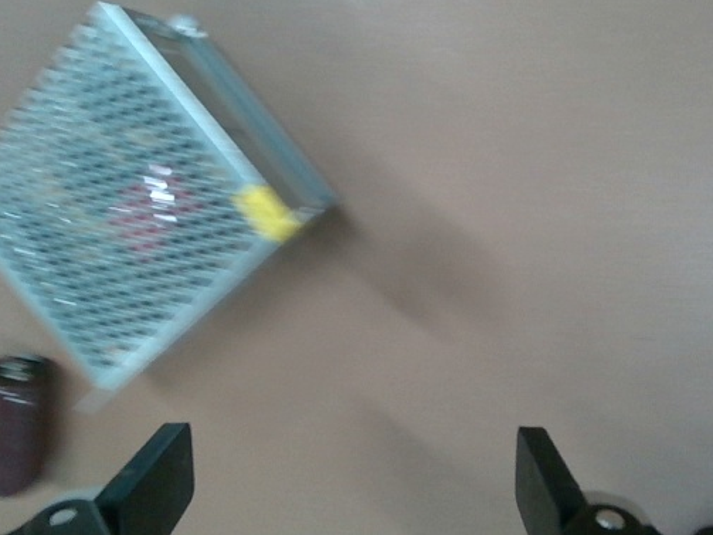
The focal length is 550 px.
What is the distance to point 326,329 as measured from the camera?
0.767ft

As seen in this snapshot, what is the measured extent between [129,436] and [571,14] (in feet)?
0.878

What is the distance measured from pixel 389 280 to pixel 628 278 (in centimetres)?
9.0

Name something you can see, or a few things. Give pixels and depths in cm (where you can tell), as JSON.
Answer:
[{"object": "mesh box", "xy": [129, 190]}, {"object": "dark maroon capacitor", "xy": [14, 423], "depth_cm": 26.5}]

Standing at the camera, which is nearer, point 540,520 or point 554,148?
point 540,520

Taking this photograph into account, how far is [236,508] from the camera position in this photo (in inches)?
10.59

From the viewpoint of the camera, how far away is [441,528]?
0.793ft

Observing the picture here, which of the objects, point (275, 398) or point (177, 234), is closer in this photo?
point (177, 234)

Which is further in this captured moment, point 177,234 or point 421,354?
point 421,354

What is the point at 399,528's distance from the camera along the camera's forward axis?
24.7cm

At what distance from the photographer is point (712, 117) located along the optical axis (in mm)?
177

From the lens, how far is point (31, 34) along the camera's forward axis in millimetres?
240

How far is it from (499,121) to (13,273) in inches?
7.77

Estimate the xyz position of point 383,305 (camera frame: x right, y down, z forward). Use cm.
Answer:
(1.1, 1.5, 22.5)

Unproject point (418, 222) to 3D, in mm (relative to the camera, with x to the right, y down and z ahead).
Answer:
(24, -18, 213)

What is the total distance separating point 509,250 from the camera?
206 mm

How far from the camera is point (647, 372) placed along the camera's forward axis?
0.202 metres
